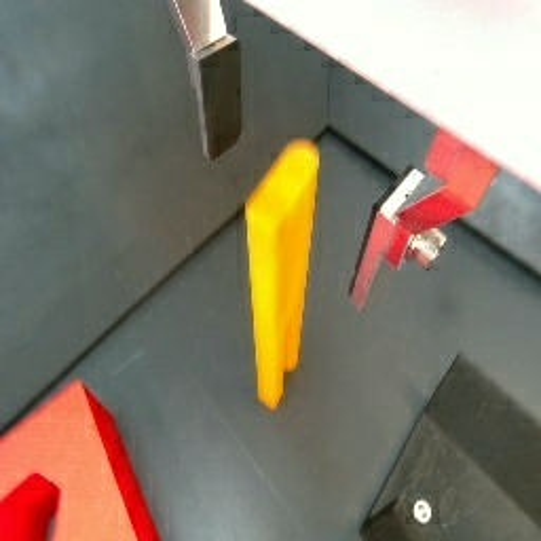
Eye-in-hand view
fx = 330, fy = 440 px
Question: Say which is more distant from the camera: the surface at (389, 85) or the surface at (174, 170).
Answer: the surface at (174, 170)

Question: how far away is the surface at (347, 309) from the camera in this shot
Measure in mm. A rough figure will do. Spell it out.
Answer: two hundred eighty millimetres

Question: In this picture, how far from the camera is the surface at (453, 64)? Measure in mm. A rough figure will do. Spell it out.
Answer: sixty-five millimetres

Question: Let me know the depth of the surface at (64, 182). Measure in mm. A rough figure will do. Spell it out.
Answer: two hundred forty-nine millimetres

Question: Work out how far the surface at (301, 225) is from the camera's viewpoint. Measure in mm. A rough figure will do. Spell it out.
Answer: one hundred forty-six millimetres

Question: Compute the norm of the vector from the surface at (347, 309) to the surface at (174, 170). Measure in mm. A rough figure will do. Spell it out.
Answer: one hundred seventy-five millimetres

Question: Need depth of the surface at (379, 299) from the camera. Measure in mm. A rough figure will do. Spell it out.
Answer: two hundred eighty-four millimetres

